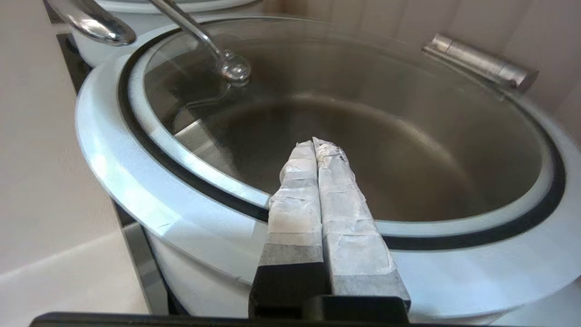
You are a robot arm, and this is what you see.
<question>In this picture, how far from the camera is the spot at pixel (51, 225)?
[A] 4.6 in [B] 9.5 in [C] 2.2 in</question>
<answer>B</answer>
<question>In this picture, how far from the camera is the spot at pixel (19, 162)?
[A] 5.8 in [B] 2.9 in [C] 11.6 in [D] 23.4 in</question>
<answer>C</answer>
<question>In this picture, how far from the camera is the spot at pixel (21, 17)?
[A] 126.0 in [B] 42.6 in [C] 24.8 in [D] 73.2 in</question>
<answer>C</answer>
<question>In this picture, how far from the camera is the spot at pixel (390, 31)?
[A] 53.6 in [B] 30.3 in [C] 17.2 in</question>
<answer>C</answer>
